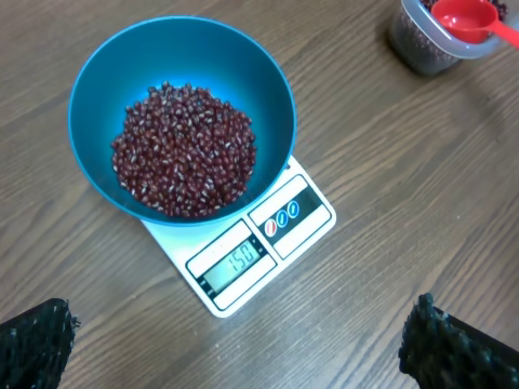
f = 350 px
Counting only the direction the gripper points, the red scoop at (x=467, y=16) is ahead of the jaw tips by 14.2 in.
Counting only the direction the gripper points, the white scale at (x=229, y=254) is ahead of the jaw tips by 7.7 in.
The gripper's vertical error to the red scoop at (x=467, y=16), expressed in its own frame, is 3.2 in up.
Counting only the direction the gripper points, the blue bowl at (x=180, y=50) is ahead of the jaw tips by 10.1 in.
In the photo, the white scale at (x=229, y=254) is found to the left of the gripper.
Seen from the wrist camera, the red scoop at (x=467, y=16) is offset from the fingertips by 9.7 in right.
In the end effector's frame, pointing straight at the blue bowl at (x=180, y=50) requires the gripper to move up.
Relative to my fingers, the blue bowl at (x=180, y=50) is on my left.
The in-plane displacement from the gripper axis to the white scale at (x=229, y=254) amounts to 0.5 in left and 4.6 in down.
